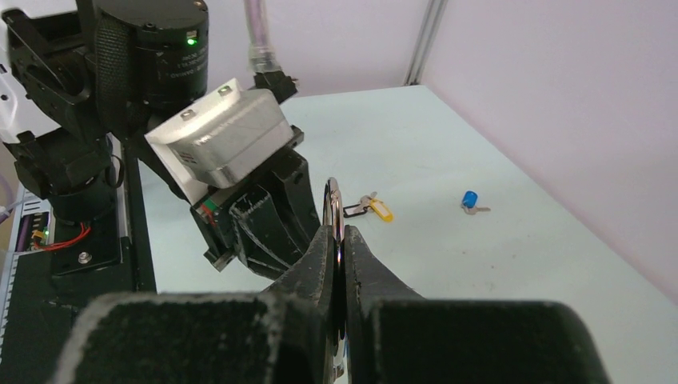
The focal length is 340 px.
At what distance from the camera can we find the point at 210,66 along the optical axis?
2.365 ft

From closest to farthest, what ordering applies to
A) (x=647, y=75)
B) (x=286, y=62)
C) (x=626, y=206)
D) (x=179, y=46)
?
(x=179, y=46), (x=647, y=75), (x=626, y=206), (x=286, y=62)

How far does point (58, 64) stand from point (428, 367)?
0.935ft

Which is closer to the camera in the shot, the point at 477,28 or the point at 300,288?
the point at 300,288

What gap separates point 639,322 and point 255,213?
60.0cm

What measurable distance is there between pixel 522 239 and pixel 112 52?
0.607m

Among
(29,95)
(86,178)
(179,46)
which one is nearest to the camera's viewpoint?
(179,46)

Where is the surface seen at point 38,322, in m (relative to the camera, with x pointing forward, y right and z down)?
(0.367, -0.327, 0.139)

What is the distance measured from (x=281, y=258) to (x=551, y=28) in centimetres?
67.4

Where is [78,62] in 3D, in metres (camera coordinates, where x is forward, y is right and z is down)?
(0.221, -0.171, -0.085)

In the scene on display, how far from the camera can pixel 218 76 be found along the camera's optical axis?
0.742 metres

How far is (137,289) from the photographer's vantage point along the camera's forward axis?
0.418m

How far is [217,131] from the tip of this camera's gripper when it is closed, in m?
0.070

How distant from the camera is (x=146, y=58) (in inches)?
7.13

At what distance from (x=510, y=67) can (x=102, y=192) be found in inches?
29.80

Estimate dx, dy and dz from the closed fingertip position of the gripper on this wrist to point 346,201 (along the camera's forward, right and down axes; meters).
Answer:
(0.428, 0.009, -0.004)

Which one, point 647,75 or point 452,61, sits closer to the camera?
point 647,75

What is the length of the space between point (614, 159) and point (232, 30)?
2.435 feet

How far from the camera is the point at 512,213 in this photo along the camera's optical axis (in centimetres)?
62.3

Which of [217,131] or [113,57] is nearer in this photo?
[217,131]

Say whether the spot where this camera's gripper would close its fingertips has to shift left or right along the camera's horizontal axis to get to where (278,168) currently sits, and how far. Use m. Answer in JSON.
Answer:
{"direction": "left", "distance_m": 0.035}

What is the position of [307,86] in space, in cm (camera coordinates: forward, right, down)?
(85.9, -8.6, -26.8)

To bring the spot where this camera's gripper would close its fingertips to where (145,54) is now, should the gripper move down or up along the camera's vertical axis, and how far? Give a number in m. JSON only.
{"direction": "up", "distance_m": 0.090}

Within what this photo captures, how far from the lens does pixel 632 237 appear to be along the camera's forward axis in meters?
0.572

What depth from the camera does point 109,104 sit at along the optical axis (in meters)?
0.204

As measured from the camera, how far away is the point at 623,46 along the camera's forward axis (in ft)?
1.747

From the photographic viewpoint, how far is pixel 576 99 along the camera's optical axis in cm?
60.6
